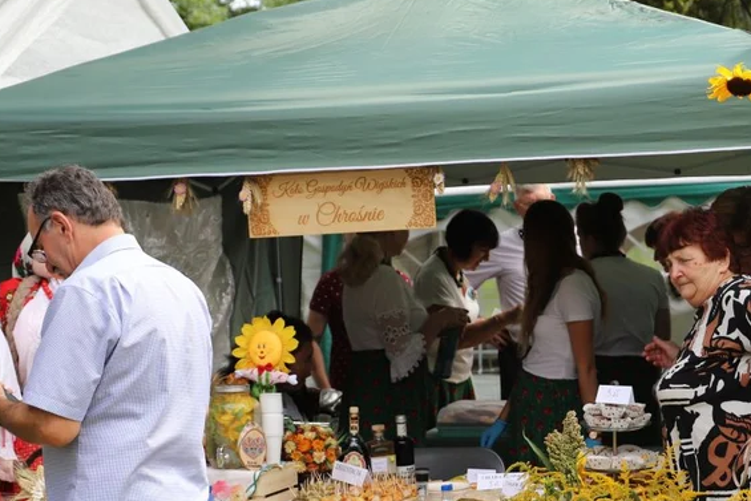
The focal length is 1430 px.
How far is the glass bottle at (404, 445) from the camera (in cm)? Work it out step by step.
Opposite edges: (403, 415), (405, 476)
Real size: about 19.7 cm
Apparent size = sqrt((405 - 403)^2 + (476 - 415)^2) = 61 px
Depth = focal length * real size / apparent size = 1430 * 19.7 / 61 = 461.8 cm
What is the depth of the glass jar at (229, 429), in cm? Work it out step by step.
Opposite edges: (233, 384), (230, 468)
Real size: about 27.2 cm
Apparent size = sqrt((233 - 230)^2 + (468 - 384)^2) = 84 px
Depth = focal length * real size / apparent size = 1430 * 27.2 / 84 = 463.0 cm
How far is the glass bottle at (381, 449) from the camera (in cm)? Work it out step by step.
Opposite edges: (378, 424), (383, 474)
Real size: about 15.8 cm
Apparent size = sqrt((383 - 378)^2 + (474 - 424)^2) = 50 px
Depth = focal length * real size / apparent size = 1430 * 15.8 / 50 = 451.9 cm
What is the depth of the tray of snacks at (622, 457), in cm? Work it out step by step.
Opposite edges: (585, 462), (660, 457)
Real size: about 21.1 cm
Apparent size = sqrt((660 - 585)^2 + (462 - 457)^2) = 75 px
Depth = focal length * real size / apparent size = 1430 * 21.1 / 75 = 402.3 cm
